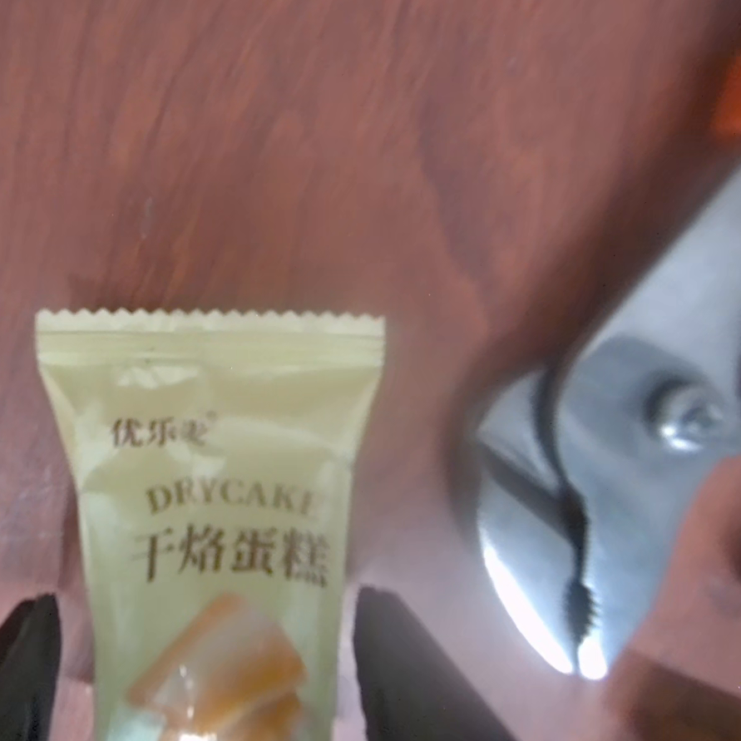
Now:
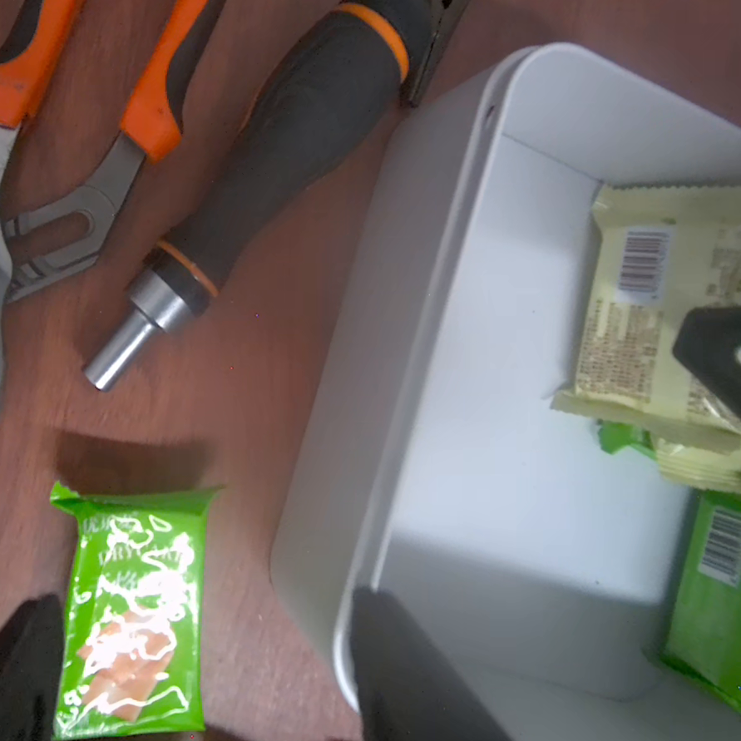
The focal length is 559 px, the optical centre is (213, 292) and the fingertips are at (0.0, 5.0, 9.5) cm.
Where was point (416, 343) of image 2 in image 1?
out of view
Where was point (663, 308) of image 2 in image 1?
out of view
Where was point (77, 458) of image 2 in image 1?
[667, 707]
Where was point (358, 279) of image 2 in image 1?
out of view
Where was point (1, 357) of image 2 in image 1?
[659, 572]
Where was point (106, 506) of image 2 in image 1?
out of view
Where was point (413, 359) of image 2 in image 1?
out of view
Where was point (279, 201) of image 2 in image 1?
out of view
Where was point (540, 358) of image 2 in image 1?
out of view
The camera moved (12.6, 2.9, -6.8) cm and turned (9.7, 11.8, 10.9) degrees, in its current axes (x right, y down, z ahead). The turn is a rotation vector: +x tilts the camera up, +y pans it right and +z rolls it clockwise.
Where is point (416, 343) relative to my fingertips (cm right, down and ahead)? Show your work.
Same point in image 1: out of view, so can't triangulate
Estimated depth ≈ 15.2 cm
Right of the camera = (x − centre x) × depth / focal length = (416 − 213) × 15.2 / 559 = 5.5 cm
Down from the camera = (y − centre y) × depth / focal length = (343 − 292) × 15.2 / 559 = 1.4 cm
Offset = (right, down, depth) − fingertips = (5.5, 1.4, 15.2) − (0.0, 5.0, 9.5) = (5.5, -3.6, 5.7) cm
If I closed now, would that point be between the fingertips? no
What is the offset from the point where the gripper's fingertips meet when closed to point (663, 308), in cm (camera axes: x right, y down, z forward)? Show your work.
Same point in image 1: out of view, so can't triangulate
Estimated depth ≈ 19.7 cm
Right of the camera = (x − centre x) × depth / focal length = (663 − 213) × 19.7 / 559 = 15.9 cm
Down from the camera = (y − centre y) × depth / focal length = (308 − 292) × 19.7 / 559 = 0.6 cm
Offset = (right, down, depth) − fingertips = (15.9, 0.6, 19.7) − (0.0, 5.0, 9.5) = (15.9, -4.4, 10.2) cm
If I closed now, would that point be between the fingertips? no
